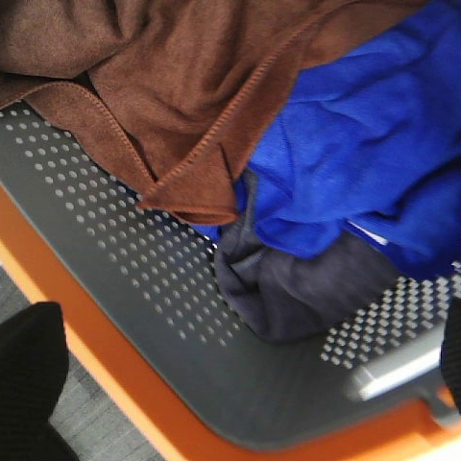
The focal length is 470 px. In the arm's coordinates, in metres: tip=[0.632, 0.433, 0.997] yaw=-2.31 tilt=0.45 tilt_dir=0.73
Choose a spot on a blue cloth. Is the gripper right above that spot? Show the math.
Blue cloth: at (381, 144)
Where the gripper would land: (382, 178)
Offset right in the picture ≈ -0.003 m
Offset up in the picture ≈ 0.019 m
Picture right, in the arm's axes = (cos(yaw), sin(yaw)) = (cos(-2.31), sin(-2.31)) = (-0.674, -0.739)
Picture up, in the arm's axes = (-sin(yaw), cos(yaw)) = (0.739, -0.674)
Move = offset right × picture right + offset up × picture up = -0.003 × (-0.674, -0.739) + 0.019 × (0.739, -0.674) = (0.016, -0.011) m
New position = tip + move = (0.632, 0.433) + (0.016, -0.011) = (0.648, 0.422) m
Distance to move = √(0.016² + (-0.011)²) = 0.019 m
Lined up (within 0.02 m)? 0.019 < 0.02, so yes
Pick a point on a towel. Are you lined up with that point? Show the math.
Towel: at (171, 78)
Where the gripper would land: (382, 178)
Offset right in the picture ≈ -0.135 m
Offset up in the picture ≈ 0.052 m
Picture right, in the arm's axes = (cos(yaw), sin(yaw)) = (cos(-2.31), sin(-2.31)) = (-0.674, -0.739)
Picture up, in the arm's axes = (-sin(yaw), cos(yaw)) = (0.739, -0.674)
Move = offset right × picture right + offset up × picture up = -0.135 × (-0.674, -0.739) + 0.052 × (0.739, -0.674) = (0.129, 0.065) m
New position = tip + move = (0.632, 0.433) + (0.129, 0.065) = (0.761, 0.498) m
Distance to move = √(0.129² + 0.065²) = 0.144 m
Lined up (within 0.02 m)? 0.144 ≥ 0.02, so no
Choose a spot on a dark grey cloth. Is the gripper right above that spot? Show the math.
Dark grey cloth: at (295, 289)
Where the gripper would land: (382, 178)
Offset right in the picture ≈ -0.049 m
Offset up in the picture ≈ -0.083 m
Picture right, in the arm's axes = (cos(yaw), sin(yaw)) = (cos(-2.31), sin(-2.31)) = (-0.674, -0.739)
Picture up, in the arm's axes = (-sin(yaw), cos(yaw)) = (0.739, -0.674)
Move = offset right × picture right + offset up × picture up = -0.049 × (-0.674, -0.739) + (-0.083) × (0.739, -0.674) = (-0.028, 0.092) m
New position = tip + move = (0.632, 0.433) + (-0.028, 0.092) = (0.604, 0.525) m
Distance to move = √((-0.028)² + 0.092²) = 0.096 m
Lined up (within 0.02 m)? 0.096 ≥ 0.02, so no
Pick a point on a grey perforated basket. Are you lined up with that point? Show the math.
Grey perforated basket: at (123, 250)
Where the gripper would land: (382, 178)
Offset right in the picture ≈ -0.144 m
Offset up in the picture ≈ -0.050 m
Picture right, in the arm's axes = (cos(yaw), sin(yaw)) = (cos(-2.31), sin(-2.31)) = (-0.674, -0.739)
Picture up, in the arm's axes = (-sin(yaw), cos(yaw)) = (0.739, -0.674)
Move = offset right × picture right + offset up × picture up = -0.144 × (-0.674, -0.739) + (-0.050) × (0.739, -0.674) = (0.060, 0.140) m
New position = tip + move = (0.632, 0.433) + (0.060, 0.140) = (0.692, 0.573) m
Distance to move = √(0.060² + 0.140²) = 0.152 m
Lined up (within 0.02 m)? 0.152 ≥ 0.02, so no
